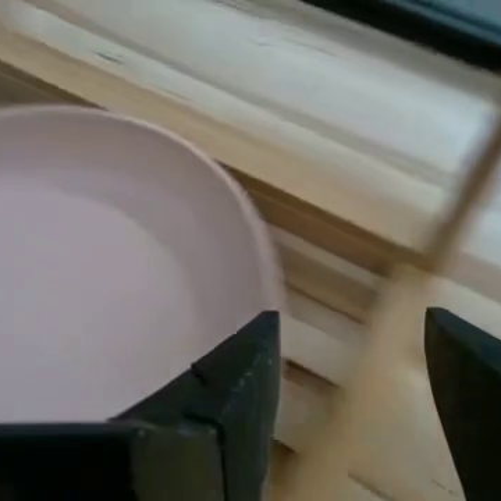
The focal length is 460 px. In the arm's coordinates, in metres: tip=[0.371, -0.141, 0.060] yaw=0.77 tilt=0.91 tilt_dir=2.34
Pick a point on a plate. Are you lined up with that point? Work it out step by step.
Plate: at (41, 265)
Where the gripper would land if lowered straight down: (343, 393)
Gap right in the picture ≈ -0.120 m
Gap up in the picture ≈ 0.048 m
Picture right, in the arm's axes = (cos(yaw), sin(yaw)) = (cos(0.77), sin(0.77)) = (0.718, 0.696)
Picture up, in the arm's axes = (-sin(yaw), cos(yaw)) = (-0.696, 0.718)
Move = gap right * picture right + gap up * picture up = -0.120 * (0.718, 0.696) + 0.048 * (-0.696, 0.718) = (-0.120, -0.049) m
Target = tip + move = (0.371, -0.141) + (-0.120, -0.049) = (0.251, -0.190) m
Distance to move = sqrt((-0.120)^2 + (-0.049)^2) = 0.130 m
Lined up (within 0.02 m)? 0.130 >= 0.02, so no
